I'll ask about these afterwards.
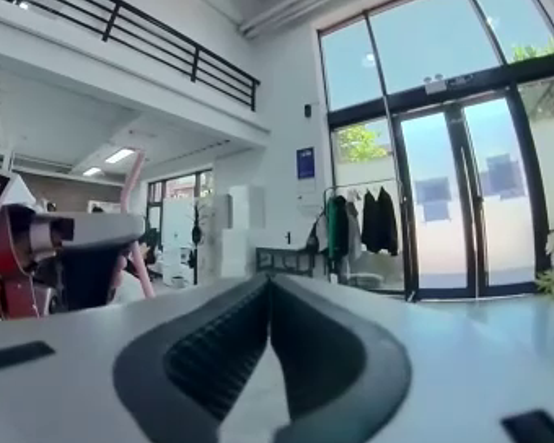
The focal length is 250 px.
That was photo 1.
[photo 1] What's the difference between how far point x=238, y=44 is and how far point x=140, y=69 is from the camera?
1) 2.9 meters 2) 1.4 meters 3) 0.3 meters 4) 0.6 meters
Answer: 2
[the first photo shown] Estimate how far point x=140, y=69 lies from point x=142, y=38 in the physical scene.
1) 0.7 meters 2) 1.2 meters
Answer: 1
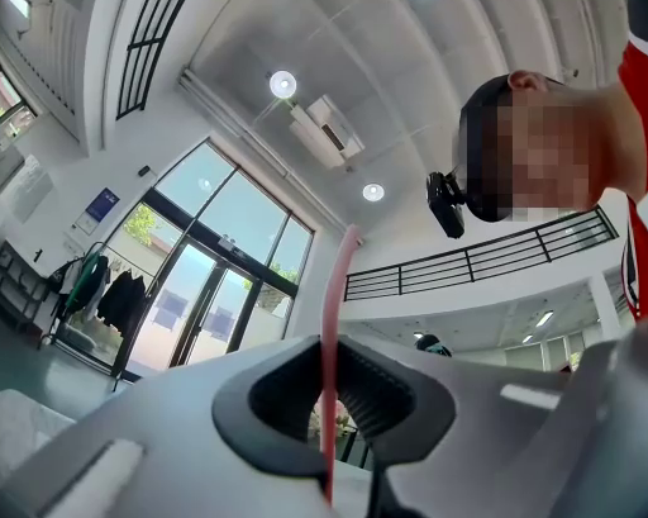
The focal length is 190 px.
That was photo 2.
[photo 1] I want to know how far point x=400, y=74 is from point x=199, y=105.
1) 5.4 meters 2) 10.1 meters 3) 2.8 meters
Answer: 3
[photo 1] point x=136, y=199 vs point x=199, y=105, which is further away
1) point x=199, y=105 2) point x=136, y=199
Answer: 2
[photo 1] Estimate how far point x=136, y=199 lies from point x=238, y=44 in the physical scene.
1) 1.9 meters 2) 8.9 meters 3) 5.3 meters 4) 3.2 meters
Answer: 3
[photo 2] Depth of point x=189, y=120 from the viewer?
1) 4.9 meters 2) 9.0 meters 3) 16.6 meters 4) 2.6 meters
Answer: 4
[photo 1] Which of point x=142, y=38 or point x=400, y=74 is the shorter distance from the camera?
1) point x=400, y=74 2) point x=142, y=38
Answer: 2
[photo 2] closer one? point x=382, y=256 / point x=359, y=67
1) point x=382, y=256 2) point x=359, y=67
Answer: 2
